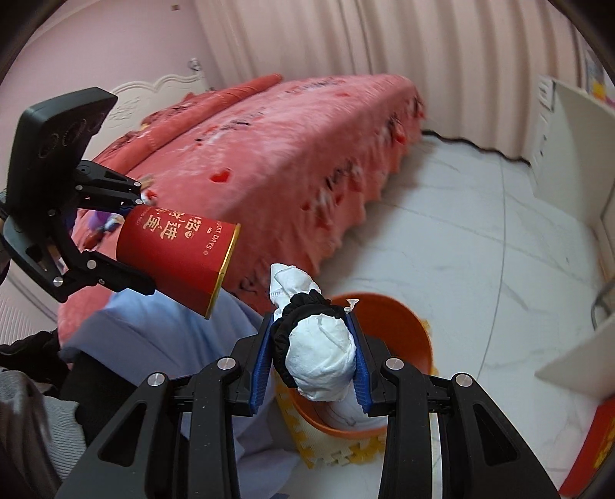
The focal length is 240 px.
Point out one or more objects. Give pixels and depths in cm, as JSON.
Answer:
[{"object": "orange bin", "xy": [408, 330], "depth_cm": 34.5}, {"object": "red can", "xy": [177, 257], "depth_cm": 13.5}, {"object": "bed", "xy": [288, 154], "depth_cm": 50.0}]

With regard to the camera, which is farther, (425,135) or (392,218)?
(425,135)

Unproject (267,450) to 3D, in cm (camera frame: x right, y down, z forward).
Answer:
(-8.9, 43.5, 40.8)

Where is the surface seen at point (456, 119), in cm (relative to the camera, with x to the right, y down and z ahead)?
(104.5, -97.7, 118.8)

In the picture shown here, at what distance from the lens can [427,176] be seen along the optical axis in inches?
43.98

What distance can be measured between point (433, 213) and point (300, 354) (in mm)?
1040

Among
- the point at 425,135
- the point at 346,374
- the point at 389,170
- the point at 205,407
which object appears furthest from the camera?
the point at 425,135

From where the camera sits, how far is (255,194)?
1.503 ft

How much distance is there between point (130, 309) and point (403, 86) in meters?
1.32

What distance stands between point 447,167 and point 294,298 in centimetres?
144.1

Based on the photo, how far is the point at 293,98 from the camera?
2.804 feet

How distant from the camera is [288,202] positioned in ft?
1.78

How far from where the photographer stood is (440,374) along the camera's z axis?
1.754ft

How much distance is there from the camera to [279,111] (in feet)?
2.25

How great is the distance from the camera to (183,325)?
0.26 m

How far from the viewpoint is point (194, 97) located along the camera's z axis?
161.8 cm

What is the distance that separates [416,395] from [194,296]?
136 mm

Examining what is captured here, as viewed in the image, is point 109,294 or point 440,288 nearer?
point 109,294
